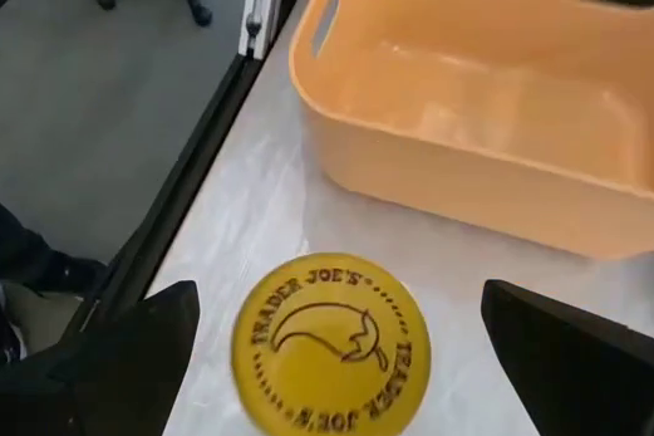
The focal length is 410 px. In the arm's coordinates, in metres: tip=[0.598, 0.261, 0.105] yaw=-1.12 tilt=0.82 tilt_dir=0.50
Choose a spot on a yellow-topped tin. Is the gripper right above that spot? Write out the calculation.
Yellow-topped tin: pixel (329, 349)
Spot straight below the gripper: (346, 295)
Offset right in the image ~ -0.005 m
Offset up in the image ~ -0.014 m
Image right, in the arm's axes = (cos(yaw), sin(yaw)) = (cos(-1.12), sin(-1.12)) = (0.436, -0.900)
Image up, in the arm's axes = (-sin(yaw), cos(yaw)) = (0.900, 0.436)
Move = offset right * image right + offset up * image up = -0.005 * (0.436, -0.900) + (-0.014) * (0.900, 0.436) = (-0.015, -0.002) m
Goal = tip + move = (0.598, 0.261) + (-0.015, -0.002) = (0.583, 0.259) m
Distance to move = sqrt((-0.015)**2 + (-0.002)**2) = 0.015 m
Lined up (within 0.02 m)? 0.015 < 0.02, so yes
